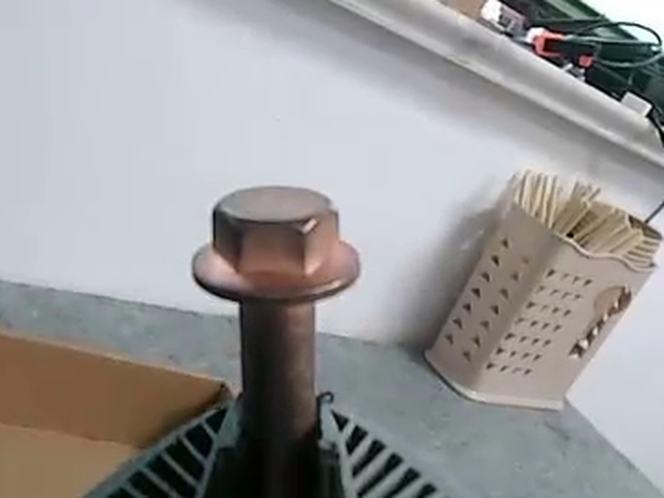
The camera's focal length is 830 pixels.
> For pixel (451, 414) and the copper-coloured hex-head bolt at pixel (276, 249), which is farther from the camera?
Pixel (451, 414)
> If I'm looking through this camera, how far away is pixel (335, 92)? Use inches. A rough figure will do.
Roughly 22in
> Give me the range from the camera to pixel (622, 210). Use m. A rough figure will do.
Roughly 0.70m
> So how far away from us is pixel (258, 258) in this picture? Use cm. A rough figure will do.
Roughly 10cm
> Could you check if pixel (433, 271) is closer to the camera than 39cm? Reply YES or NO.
NO
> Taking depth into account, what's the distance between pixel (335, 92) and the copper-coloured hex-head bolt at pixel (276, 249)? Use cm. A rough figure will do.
Roughly 46cm
